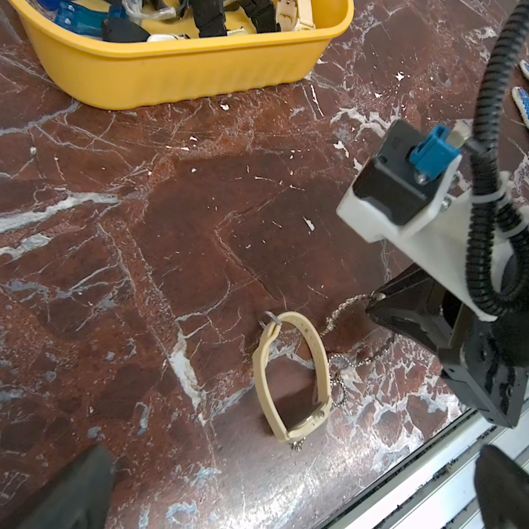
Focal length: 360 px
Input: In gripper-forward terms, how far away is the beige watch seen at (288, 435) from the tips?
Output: 8.2 centimeters along the approach axis.
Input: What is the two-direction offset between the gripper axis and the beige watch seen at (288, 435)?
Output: You'd move 0.4 centimeters left and 8.9 centimeters down.
